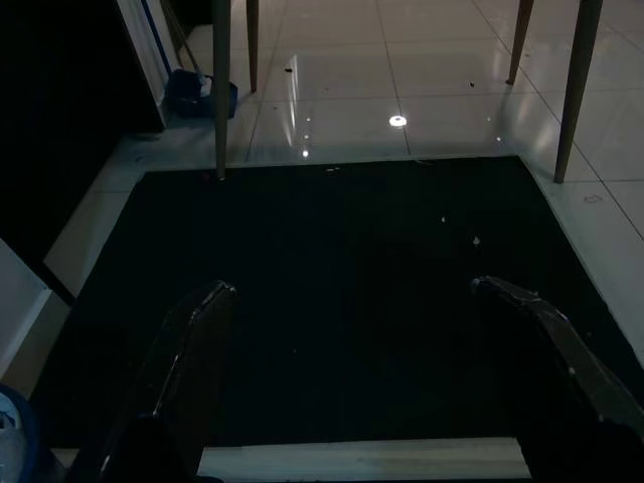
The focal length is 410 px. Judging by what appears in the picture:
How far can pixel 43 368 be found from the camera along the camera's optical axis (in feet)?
3.120

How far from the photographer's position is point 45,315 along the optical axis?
977 millimetres

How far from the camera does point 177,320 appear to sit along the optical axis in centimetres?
8.5

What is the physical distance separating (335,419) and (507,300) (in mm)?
821

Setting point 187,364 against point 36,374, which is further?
point 36,374

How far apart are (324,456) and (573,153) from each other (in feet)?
3.984

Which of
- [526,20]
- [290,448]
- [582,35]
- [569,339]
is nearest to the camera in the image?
[569,339]

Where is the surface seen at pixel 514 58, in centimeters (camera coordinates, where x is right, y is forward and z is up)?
(73.2, 160.5, 69.6)

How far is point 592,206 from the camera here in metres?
1.188

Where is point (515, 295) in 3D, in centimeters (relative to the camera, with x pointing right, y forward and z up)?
(4.2, 9.1, -1.3)

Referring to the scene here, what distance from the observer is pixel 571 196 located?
1.222m

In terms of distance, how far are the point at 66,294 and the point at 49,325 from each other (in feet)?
0.298

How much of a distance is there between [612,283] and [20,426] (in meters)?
1.229

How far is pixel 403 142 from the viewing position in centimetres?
146.4

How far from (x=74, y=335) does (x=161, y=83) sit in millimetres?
1019

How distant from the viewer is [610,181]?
125.6 cm

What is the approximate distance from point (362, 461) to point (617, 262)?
0.808m

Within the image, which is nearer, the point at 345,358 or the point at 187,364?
the point at 187,364

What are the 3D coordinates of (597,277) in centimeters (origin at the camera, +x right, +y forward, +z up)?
(67.0, 102.0, -9.8)

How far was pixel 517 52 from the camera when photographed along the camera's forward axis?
1.583 metres

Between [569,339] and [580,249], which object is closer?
[569,339]

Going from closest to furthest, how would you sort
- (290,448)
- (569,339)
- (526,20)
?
(569,339)
(290,448)
(526,20)

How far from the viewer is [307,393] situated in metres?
0.870
